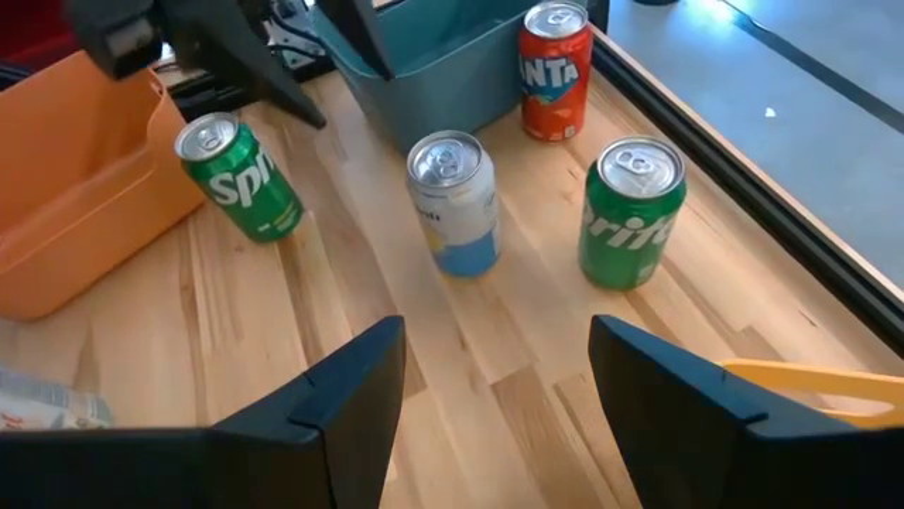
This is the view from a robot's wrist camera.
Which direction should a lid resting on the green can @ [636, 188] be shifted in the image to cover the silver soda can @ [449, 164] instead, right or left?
left
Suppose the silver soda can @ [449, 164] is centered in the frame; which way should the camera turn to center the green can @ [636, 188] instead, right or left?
right
